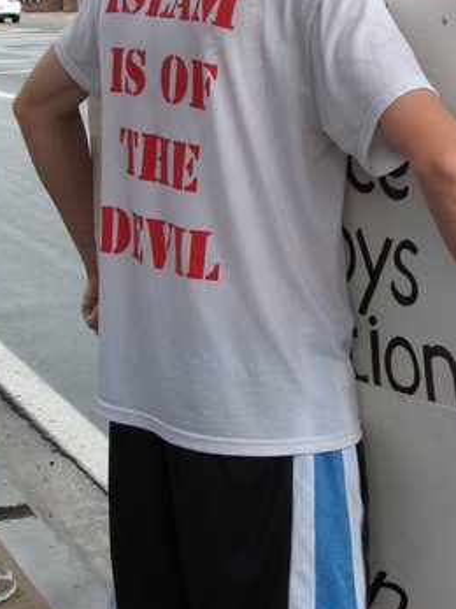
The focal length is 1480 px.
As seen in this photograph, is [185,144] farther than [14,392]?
No

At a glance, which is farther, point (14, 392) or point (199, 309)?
point (14, 392)

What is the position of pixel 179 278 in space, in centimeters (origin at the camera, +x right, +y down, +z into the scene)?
(-7, -4, 220)

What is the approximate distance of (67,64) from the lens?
249 centimetres

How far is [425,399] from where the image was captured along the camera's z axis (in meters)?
2.23

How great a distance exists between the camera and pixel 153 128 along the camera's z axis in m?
2.24

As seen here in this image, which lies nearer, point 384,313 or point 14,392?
point 384,313

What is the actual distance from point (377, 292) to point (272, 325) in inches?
8.1

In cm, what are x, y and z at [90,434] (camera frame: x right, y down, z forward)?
(-54, 51, 581)

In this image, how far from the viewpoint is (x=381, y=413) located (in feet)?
7.47

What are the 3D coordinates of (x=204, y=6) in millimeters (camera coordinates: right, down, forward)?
(-34, -432, 2127)

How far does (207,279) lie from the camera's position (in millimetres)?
2167

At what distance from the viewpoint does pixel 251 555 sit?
218cm

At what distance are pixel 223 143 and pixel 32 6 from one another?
79.0 meters

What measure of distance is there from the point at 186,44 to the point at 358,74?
0.95 ft

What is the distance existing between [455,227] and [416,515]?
51 centimetres

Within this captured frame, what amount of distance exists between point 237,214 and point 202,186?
0.07 metres

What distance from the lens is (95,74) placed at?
247 centimetres

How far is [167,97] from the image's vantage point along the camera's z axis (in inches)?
86.7

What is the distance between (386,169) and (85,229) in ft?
2.55

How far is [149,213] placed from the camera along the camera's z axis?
2255 mm
